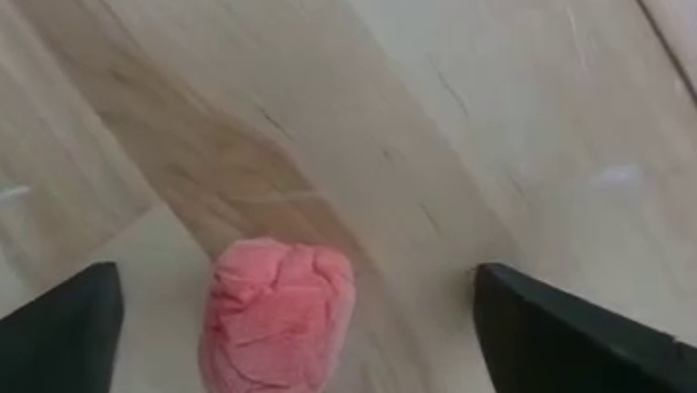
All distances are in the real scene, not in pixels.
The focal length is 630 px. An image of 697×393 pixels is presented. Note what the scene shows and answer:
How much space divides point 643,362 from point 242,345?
5.0cm

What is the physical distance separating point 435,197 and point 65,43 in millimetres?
65

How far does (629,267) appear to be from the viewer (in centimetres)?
11.8

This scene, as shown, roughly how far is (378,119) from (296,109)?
1.3 centimetres

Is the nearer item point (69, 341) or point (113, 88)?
point (69, 341)

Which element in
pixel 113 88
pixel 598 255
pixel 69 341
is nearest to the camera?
pixel 69 341

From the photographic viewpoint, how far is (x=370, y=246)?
0.109 metres

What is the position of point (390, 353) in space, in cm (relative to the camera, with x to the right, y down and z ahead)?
(0.7, 2.7, 11.3)

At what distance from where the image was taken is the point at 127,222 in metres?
0.101

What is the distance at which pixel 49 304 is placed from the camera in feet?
0.264

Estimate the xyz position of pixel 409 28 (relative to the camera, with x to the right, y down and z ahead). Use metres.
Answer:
(0.009, -0.027, 0.103)

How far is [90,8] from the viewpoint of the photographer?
0.306 ft

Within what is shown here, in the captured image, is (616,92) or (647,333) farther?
(616,92)

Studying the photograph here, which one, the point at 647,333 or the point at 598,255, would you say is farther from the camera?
the point at 598,255

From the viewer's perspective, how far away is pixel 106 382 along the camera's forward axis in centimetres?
9.1

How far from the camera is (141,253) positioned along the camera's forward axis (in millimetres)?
102

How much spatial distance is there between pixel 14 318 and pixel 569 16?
0.310ft

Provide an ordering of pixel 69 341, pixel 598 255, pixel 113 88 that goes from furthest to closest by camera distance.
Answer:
pixel 598 255
pixel 113 88
pixel 69 341

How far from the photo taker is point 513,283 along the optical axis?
0.102 meters

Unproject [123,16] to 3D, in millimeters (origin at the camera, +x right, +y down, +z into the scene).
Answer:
(-35, -28, 94)

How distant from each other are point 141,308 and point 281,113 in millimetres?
40

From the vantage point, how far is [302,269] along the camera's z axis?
0.312 ft

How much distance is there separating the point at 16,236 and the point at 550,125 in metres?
0.090
